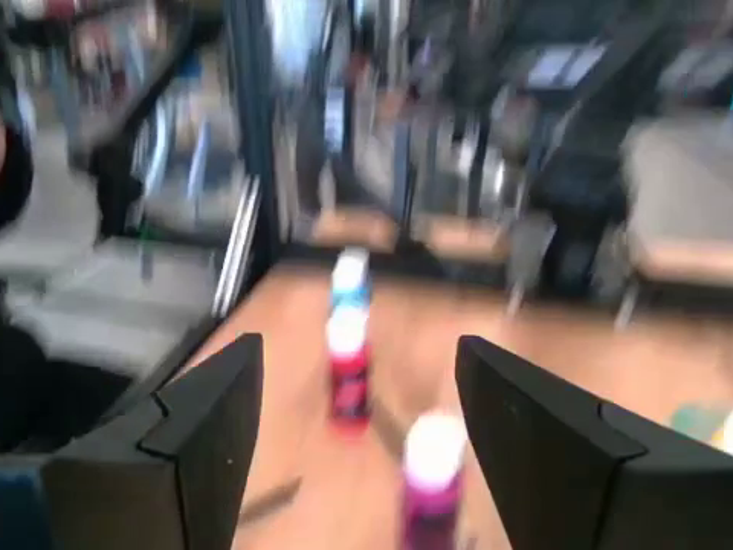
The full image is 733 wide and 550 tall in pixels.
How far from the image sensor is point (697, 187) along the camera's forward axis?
3242mm

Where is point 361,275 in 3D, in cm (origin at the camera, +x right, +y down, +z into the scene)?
(-0.6, 0.1, 43.0)

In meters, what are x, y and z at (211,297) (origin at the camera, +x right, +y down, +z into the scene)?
(-0.185, 0.026, 0.575)

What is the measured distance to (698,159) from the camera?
3.733 metres

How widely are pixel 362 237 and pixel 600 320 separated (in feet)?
0.970

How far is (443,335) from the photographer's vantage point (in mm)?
508

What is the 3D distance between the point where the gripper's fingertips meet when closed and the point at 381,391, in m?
0.334

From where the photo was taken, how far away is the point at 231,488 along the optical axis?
8.0 cm

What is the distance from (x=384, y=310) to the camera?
54.8 centimetres

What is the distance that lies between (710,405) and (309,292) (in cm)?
38.9

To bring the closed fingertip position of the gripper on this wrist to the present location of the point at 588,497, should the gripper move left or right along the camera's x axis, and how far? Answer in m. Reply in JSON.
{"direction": "right", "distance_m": 0.029}

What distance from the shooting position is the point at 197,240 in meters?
0.665

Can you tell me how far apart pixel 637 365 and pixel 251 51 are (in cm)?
49.1

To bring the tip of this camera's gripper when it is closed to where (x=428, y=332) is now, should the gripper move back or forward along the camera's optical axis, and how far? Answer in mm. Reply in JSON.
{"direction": "forward", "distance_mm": 404}

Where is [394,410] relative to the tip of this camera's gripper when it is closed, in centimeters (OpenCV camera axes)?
(2.3, 9.4, 30.5)

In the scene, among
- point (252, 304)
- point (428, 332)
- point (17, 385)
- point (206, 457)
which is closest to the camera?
point (206, 457)

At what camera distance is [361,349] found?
14.07 inches

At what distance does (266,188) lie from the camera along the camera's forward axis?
59.4cm

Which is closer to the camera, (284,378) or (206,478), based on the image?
(206,478)

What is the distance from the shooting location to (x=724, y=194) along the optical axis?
10.180 ft

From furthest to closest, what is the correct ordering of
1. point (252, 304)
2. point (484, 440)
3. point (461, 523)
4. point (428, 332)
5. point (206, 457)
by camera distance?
point (252, 304) > point (428, 332) > point (461, 523) > point (484, 440) > point (206, 457)

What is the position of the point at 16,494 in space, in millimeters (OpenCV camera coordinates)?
(-24, 15, 31)

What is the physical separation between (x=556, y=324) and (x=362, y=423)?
0.814 ft

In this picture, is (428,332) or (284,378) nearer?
(284,378)

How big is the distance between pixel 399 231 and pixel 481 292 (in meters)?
0.146

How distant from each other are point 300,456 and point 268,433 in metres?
0.036

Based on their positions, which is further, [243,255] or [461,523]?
[243,255]
